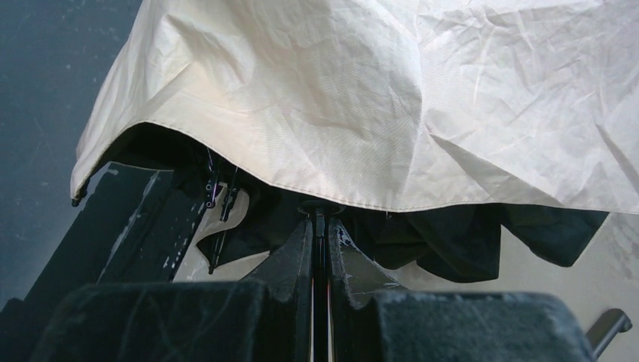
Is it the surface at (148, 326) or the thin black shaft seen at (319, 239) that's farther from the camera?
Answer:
thin black shaft seen at (319, 239)
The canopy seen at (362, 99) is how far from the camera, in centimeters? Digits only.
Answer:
13.1
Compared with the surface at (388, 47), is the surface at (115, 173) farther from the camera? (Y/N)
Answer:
Y
